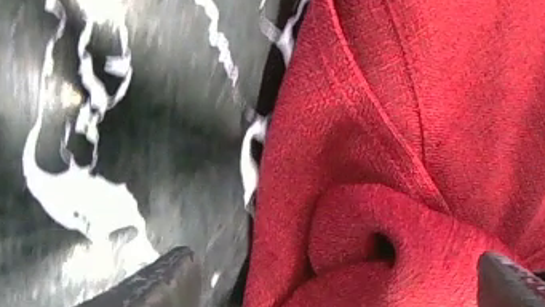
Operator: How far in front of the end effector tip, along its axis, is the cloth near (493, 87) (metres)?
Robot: 0.083 m
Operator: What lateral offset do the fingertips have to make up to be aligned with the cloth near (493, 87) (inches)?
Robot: 2.0 in to the right
